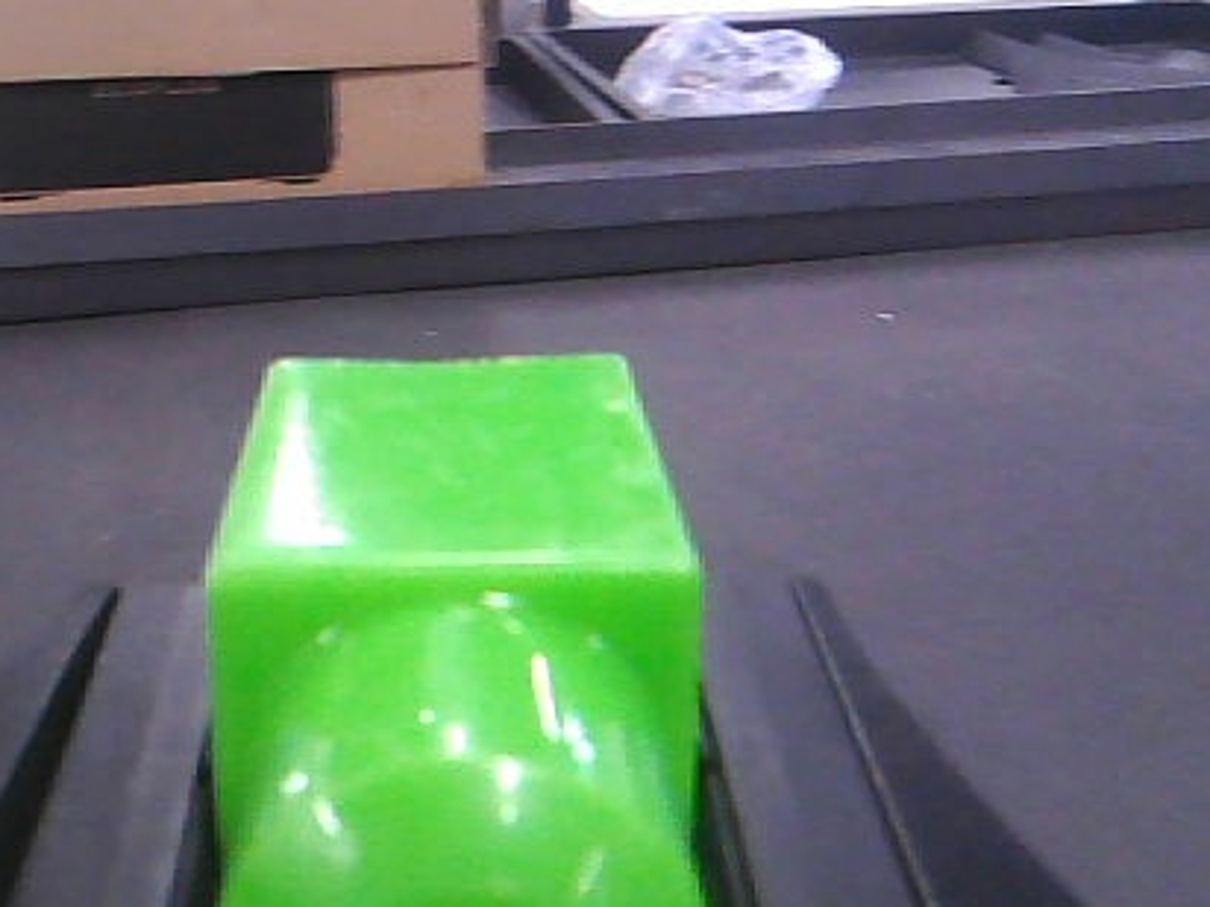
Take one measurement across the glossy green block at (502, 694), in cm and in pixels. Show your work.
True size ≈ 3.2 cm
Opposite edges: (210, 697), (704, 693)
Size in the image = sqrt((704 - 210)^2 + (697 - 693)^2) = 494 px
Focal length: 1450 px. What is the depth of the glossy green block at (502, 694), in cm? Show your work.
Depth = focal length * true size / size in the image = 1450 * 3.2 / 494 = 9.4 cm
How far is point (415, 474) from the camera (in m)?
0.103
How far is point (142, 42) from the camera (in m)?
0.931
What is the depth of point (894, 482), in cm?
76.0
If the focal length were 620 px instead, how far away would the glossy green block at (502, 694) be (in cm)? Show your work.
Depth = focal length * true size / size in the image = 620 * 3.2 / 494 = 4.0 cm
